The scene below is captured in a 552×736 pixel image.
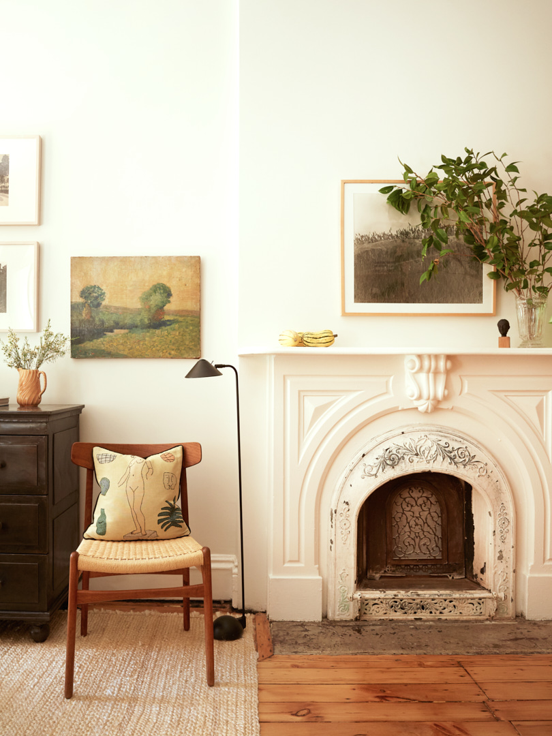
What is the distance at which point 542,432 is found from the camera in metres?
2.58

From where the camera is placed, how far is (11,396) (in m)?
2.82

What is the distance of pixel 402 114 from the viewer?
2633mm

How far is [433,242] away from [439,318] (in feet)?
1.25

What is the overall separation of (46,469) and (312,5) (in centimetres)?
262

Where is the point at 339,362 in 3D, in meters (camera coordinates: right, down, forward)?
(0.31, -0.03, 2.53)

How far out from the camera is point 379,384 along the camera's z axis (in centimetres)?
254

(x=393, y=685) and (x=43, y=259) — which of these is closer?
(x=393, y=685)

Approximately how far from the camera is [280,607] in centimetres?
251

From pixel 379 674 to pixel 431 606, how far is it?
1.92 ft

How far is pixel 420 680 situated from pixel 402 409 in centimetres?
116

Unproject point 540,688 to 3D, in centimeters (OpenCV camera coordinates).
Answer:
(102, 124, 199)

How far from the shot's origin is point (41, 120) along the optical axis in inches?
110

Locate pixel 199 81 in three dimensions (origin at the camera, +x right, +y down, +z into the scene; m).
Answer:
(-0.42, -1.55, 2.79)

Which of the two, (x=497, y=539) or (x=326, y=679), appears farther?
(x=497, y=539)

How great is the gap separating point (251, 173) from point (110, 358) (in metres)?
1.22

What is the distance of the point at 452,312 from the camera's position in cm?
262

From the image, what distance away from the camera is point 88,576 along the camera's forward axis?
2.37 meters

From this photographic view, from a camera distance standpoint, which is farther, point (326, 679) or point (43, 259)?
point (43, 259)

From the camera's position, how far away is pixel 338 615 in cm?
251

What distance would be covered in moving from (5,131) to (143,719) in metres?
2.89
